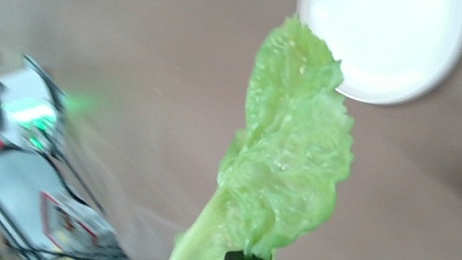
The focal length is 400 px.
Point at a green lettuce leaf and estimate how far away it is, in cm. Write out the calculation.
Location: (284, 165)
Endpoints: (224, 158), (334, 207)
Span in pixels = sqrt((334 - 224)**2 + (207 - 158)**2) = 120 px
Real span ~ 4.6 cm
Depth = focal length * real span / span in pixels = 400 * 4.6 / 120 = 15.3 cm
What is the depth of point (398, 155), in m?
0.505
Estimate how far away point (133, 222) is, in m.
0.919
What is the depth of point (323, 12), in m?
0.497
